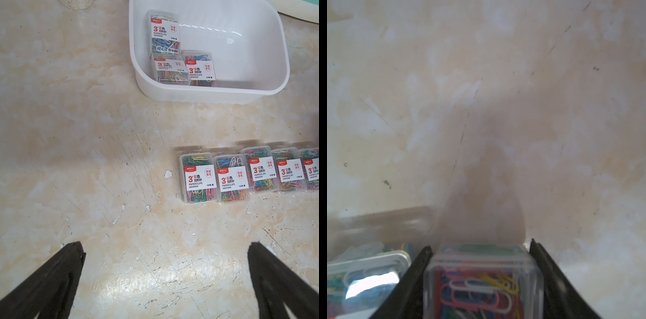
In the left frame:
From the lens, the paper clips at [261, 174] is about 10.7 in away.
The off-center distance of the paper clips at [261, 174] from the gripper centerline is 6.0 in to the right.
